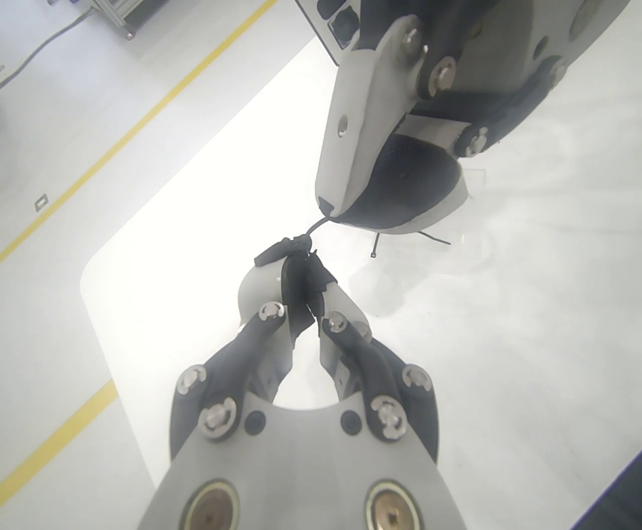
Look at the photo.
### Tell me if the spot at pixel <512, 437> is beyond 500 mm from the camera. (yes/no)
No

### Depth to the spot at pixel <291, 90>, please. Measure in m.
About 0.386 m

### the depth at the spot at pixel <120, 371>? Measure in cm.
About 31.7 cm

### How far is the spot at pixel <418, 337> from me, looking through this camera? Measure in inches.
About 8.9 in

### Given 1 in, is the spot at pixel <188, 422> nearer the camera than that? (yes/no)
No

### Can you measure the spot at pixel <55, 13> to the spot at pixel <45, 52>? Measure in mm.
About 604 mm

